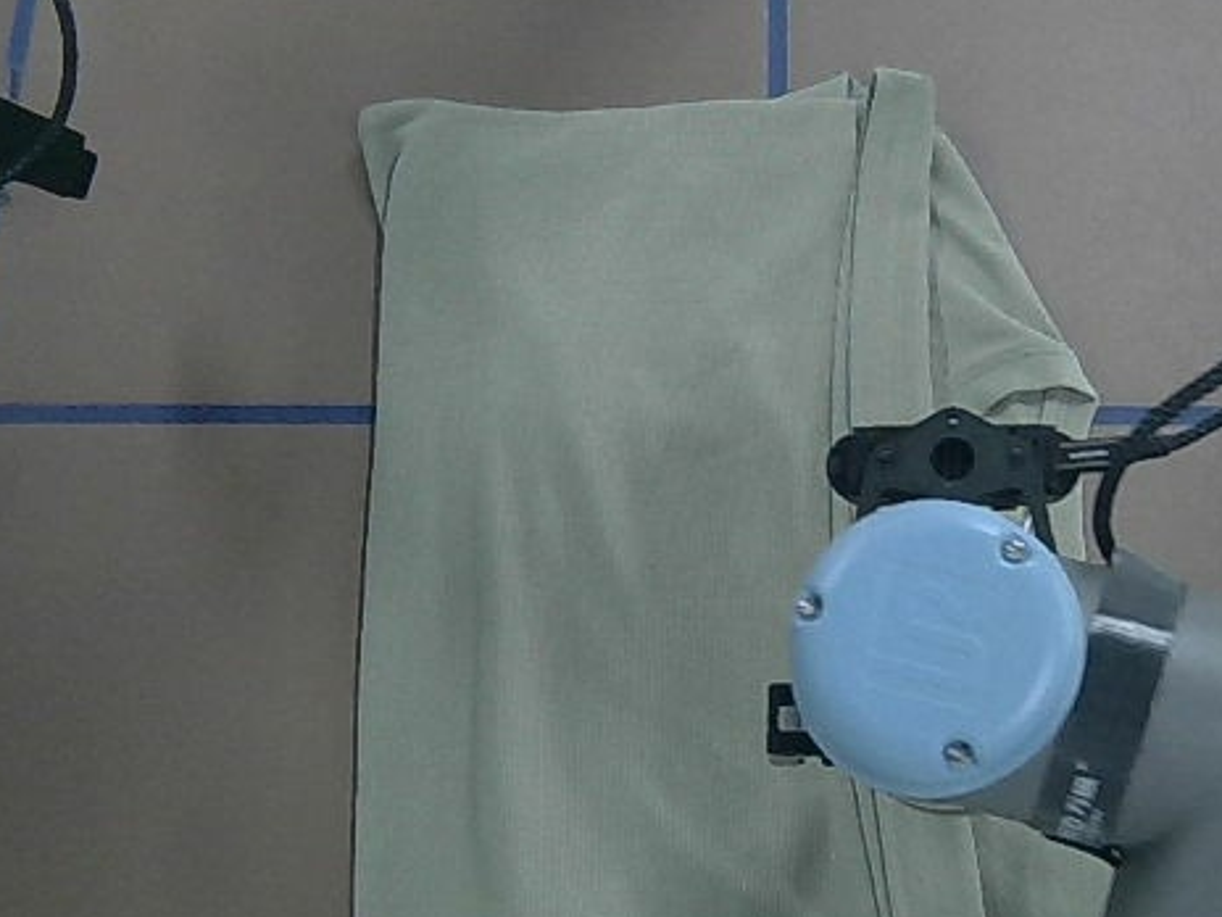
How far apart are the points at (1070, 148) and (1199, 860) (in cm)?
57.3
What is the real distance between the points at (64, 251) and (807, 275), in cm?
37.6
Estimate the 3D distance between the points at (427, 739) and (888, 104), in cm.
39.3
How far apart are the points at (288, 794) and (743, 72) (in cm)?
44.3
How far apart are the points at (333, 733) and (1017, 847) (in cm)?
31.4
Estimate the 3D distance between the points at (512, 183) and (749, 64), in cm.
14.8
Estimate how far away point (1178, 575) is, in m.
0.869
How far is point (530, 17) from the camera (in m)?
0.982
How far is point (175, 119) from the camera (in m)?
0.955
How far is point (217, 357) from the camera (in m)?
0.905
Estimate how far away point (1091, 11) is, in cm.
98.4
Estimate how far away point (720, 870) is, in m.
0.807
